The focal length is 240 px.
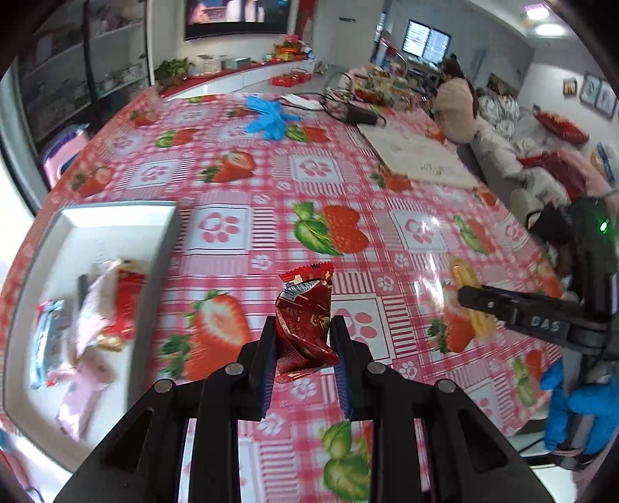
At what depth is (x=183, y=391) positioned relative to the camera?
0.220ft

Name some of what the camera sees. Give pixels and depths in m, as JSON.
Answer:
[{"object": "pale flat board", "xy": [418, 154], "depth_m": 0.406}, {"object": "person", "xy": [456, 105], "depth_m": 1.271}, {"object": "crumpled red snack packet", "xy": [305, 315], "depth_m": 0.107}, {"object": "yellow packet", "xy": [465, 272], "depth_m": 0.263}, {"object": "white box", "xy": [116, 217], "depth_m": 0.218}]

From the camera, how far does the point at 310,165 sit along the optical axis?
33.6 cm

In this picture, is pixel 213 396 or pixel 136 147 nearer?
pixel 213 396

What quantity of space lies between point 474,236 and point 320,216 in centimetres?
25.6

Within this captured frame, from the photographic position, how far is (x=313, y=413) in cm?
16.0

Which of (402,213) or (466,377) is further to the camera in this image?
(402,213)

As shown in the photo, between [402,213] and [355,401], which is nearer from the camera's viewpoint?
[355,401]

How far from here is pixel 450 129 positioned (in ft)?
4.83

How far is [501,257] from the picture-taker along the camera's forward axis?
0.29 m

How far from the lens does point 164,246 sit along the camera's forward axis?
0.20 meters

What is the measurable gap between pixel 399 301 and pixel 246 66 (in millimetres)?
2744

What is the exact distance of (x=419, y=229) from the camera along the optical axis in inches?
11.42

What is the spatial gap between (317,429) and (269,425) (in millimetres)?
37

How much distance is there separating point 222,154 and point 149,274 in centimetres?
24.1

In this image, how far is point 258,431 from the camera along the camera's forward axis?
0.15 m

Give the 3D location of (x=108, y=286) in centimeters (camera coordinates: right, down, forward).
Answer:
(-16.2, 1.9, 14.8)

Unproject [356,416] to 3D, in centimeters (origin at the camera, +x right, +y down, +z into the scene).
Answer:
(1.7, 4.8, 6.3)
